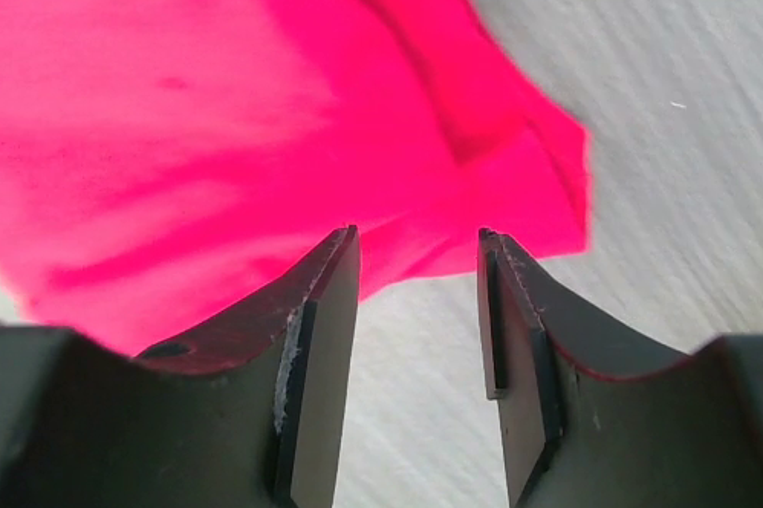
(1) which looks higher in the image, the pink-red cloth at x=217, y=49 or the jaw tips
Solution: the pink-red cloth at x=217, y=49
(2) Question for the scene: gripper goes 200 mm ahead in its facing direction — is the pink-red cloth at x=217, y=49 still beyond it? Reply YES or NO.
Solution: NO
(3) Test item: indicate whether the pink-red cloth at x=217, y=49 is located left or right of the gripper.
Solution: left
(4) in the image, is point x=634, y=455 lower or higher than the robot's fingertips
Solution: lower
